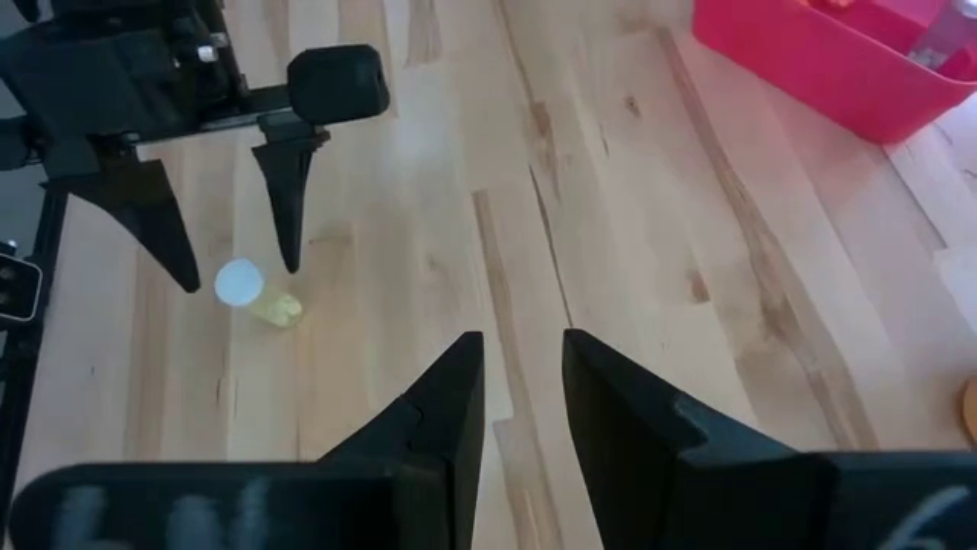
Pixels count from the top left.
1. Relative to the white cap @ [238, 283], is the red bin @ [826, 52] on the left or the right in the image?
right
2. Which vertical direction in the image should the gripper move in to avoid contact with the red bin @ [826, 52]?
down
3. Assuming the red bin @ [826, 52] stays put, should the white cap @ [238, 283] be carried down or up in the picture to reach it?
up
